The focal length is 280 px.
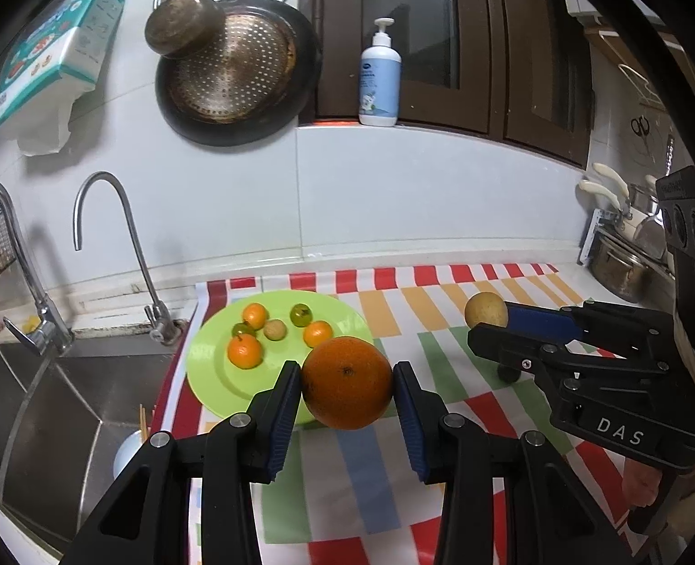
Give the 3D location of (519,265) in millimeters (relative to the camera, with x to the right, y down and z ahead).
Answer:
(368, -40, 515)

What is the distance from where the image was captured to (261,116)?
0.292m

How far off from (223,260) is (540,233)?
0.654m

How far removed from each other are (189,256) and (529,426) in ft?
1.705

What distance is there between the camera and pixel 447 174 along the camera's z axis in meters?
0.417

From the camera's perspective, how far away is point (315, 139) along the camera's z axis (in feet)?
1.156

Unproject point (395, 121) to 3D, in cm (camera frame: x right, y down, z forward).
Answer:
(7.6, -25.4, 38.2)

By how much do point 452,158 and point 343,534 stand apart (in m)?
0.503

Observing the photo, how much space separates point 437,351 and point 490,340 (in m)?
0.207

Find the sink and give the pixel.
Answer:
[41,398]

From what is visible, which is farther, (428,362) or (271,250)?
(271,250)

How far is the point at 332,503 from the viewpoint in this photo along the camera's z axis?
0.170 meters

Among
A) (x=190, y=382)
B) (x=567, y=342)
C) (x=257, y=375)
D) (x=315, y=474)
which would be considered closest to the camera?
(x=567, y=342)

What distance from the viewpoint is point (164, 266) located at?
0.394 metres

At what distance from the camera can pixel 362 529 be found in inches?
5.91

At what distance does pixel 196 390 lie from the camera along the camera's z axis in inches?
9.45

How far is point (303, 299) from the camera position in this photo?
0.384 metres

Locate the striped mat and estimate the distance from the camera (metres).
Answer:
(441, 321), 0.376 metres

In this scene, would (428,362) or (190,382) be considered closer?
(190,382)
